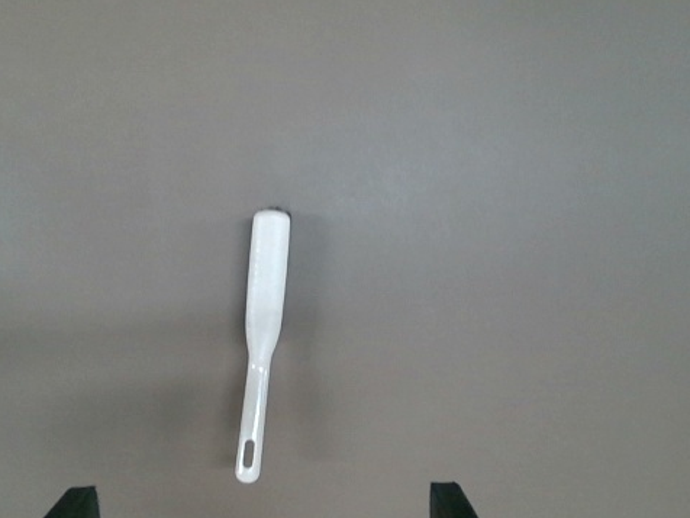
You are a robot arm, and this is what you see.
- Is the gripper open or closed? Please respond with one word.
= Open
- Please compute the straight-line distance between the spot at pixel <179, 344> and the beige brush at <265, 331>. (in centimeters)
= 11.5
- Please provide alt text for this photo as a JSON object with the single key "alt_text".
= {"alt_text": "A white, brush-like object with a narrow handle lies on a plain grey surface, with two dark gripper fingertips visible at the bottom edge."}
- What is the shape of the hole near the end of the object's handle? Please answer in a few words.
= An elongated oval
